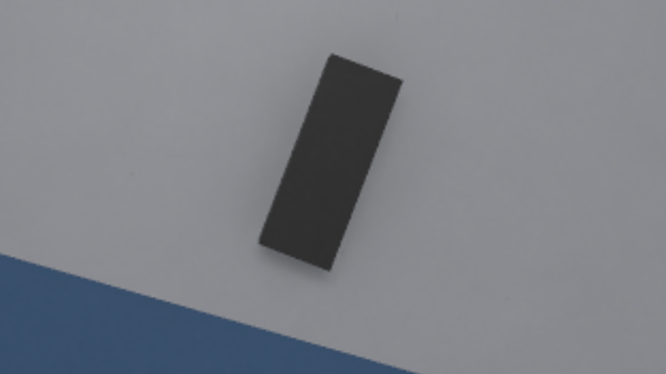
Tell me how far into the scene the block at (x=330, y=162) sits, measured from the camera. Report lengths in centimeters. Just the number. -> 38.7
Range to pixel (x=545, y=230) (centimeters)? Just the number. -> 42.0
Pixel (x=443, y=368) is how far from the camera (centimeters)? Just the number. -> 42.1
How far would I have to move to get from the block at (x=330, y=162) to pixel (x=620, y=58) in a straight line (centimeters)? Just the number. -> 14.1
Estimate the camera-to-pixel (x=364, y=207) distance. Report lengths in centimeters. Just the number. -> 41.4
